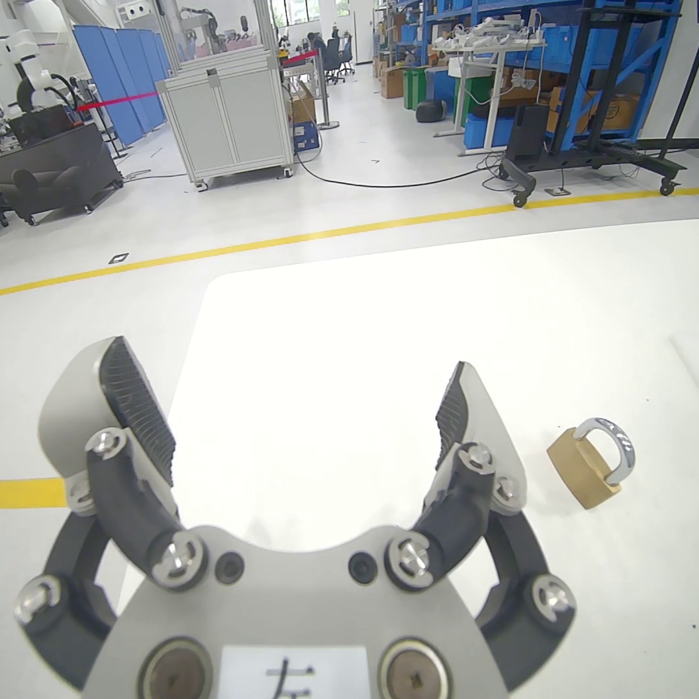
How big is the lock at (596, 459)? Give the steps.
Actual size ≈ 4.4 cm
Edges: (574, 427), (618, 492)
Size in pixels = sqrt((618 - 574)^2 + (492 - 427)^2) = 78 px
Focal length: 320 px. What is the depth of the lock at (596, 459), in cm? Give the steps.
Distance from the camera = focal length * actual size / size in pixels = 320 * 4.4 / 78 = 18.1 cm
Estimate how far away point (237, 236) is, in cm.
203.7
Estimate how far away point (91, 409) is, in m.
0.085
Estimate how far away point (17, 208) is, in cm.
269.6
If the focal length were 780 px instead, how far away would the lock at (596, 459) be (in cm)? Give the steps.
Distance from the camera = focal length * actual size / size in pixels = 780 * 4.4 / 78 = 44.0 cm
